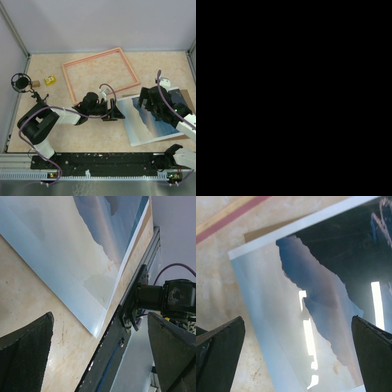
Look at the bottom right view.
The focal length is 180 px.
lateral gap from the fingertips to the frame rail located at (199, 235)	Left 6.9 inches
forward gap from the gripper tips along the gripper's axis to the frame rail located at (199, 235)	7.7 inches
